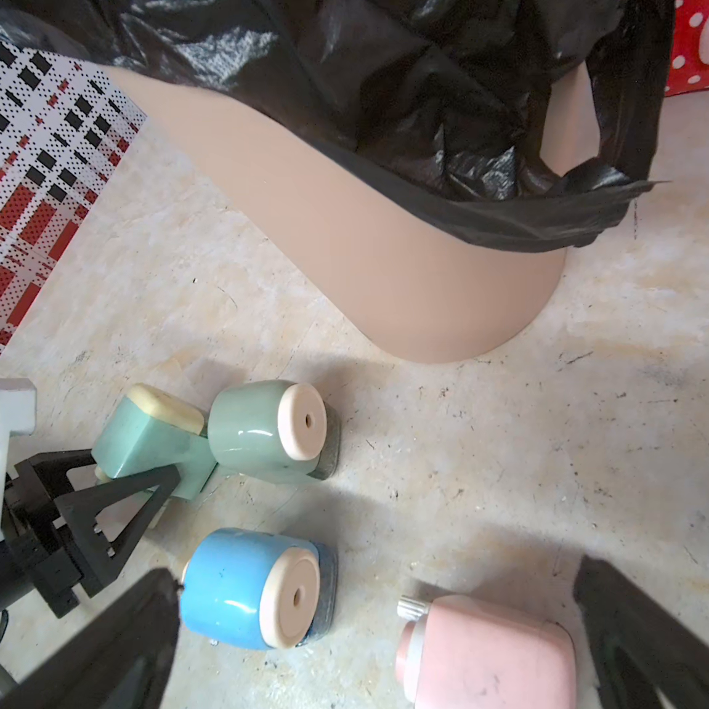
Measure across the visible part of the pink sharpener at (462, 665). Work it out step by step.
Real size: about 8.0 cm
Edges: (395, 665), (576, 665)
Apparent size = 576 - 395 = 181 px
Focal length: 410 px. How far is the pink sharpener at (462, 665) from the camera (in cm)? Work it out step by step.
Distance from the camera = focal length * real size / apparent size = 410 * 8.0 / 181 = 18.1 cm
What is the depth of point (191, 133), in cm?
16.1
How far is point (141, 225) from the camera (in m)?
0.594
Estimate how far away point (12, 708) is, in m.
0.061
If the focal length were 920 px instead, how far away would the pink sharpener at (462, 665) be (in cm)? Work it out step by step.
Distance from the camera = focal length * real size / apparent size = 920 * 8.0 / 181 = 40.7 cm
